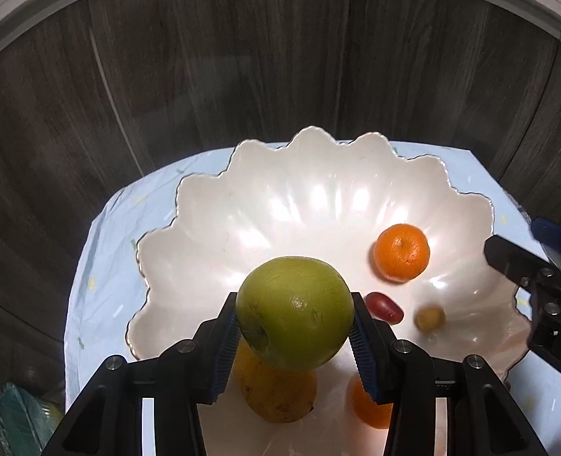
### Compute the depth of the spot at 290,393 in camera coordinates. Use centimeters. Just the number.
12.0

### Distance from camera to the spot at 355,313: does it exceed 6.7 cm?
yes

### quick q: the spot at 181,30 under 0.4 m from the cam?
yes

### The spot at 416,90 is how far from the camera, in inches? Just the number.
14.2

